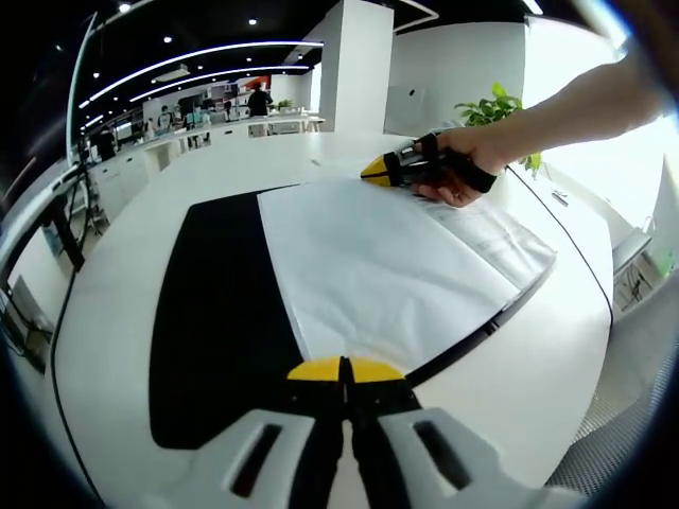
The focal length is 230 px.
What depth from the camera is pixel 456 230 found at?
23.6 centimetres

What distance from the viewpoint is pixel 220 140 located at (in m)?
1.77

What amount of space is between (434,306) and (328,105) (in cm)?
306.9

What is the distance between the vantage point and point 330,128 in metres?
2.60

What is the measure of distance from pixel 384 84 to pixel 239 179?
3040 millimetres

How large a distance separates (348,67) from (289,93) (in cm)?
453.1

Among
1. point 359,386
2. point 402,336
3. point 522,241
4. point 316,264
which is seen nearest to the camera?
point 359,386

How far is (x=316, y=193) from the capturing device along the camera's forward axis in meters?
0.31

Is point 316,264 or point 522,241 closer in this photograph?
point 316,264

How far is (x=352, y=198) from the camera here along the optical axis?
29.4cm

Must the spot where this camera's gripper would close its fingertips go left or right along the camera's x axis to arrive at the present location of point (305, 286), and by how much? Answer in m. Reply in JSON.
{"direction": "left", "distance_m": 0.032}

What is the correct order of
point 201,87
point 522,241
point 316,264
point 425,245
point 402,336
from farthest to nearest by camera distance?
point 201,87 > point 522,241 > point 425,245 > point 316,264 > point 402,336

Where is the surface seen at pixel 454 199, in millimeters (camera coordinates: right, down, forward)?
(157, -77, 280)

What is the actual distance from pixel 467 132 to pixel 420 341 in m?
0.27

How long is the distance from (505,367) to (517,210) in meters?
0.40

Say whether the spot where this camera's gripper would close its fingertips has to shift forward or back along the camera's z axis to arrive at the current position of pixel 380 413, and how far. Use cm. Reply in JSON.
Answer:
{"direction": "back", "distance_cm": 5.4}

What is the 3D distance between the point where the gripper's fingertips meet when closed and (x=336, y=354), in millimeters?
11

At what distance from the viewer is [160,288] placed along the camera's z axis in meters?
0.15

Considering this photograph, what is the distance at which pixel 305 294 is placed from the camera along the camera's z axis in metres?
0.16

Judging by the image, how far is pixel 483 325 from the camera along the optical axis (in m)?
0.14

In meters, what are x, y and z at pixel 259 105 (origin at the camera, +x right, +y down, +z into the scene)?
(-1.636, -2.951, 3.472)

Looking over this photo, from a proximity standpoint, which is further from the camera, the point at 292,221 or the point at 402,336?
the point at 292,221

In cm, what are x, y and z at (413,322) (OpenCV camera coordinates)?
(4.8, 4.6, 14.3)

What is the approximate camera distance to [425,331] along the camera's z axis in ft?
0.45

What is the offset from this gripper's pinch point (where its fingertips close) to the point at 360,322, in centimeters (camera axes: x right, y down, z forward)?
(0.8, -1.3, 2.8)

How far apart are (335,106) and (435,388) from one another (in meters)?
2.95
